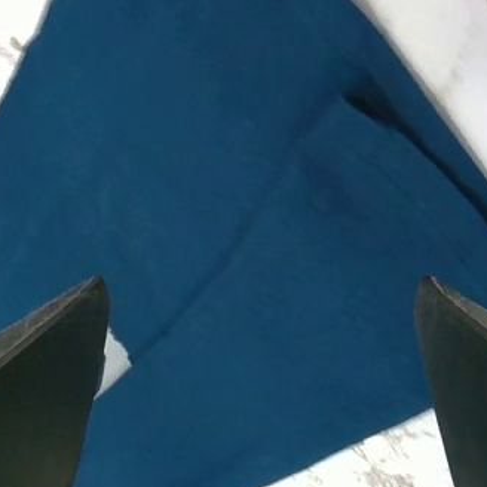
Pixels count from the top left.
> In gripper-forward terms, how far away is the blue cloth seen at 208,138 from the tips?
14.5 centimetres forward.
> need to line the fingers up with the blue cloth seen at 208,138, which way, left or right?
I'd say left.
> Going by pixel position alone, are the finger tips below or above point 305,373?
The finger tips appear above point 305,373 in the picture.
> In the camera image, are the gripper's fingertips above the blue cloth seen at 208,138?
No.
